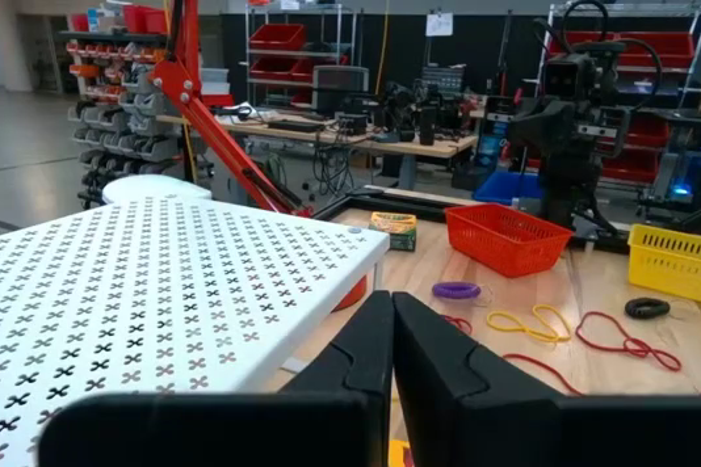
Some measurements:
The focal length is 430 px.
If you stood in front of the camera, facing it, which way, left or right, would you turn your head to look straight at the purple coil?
left
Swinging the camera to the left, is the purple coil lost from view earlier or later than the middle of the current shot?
earlier
